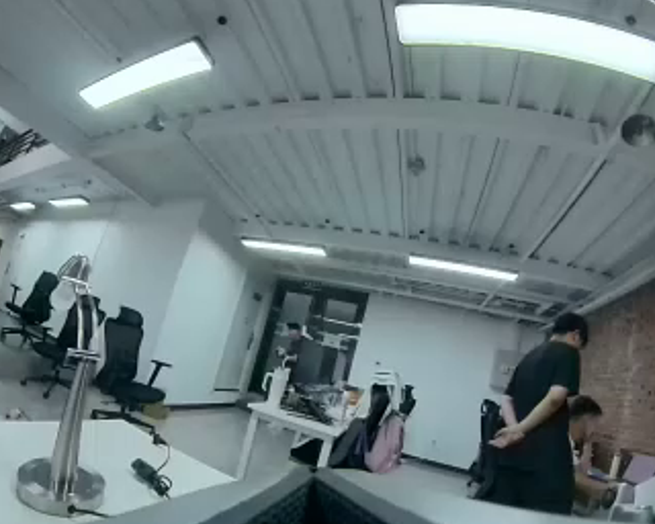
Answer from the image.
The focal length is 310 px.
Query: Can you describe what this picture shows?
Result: It shows an open office with a ribbed white ceiling and bright light panels, a metal stand on a white desk, black office chairs, a cluttered white table, and people near a brick wall on the right.
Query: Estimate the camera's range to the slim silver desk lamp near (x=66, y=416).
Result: 0.34 m
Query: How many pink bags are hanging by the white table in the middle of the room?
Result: There is one pink bag.
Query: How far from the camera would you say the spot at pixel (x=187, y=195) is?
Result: 3.97 m
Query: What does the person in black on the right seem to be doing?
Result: They seem to be standing with their hands behind their back, looking on near someone who is seated at a desk.
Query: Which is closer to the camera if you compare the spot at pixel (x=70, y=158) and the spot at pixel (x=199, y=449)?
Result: The spot at pixel (x=199, y=449)
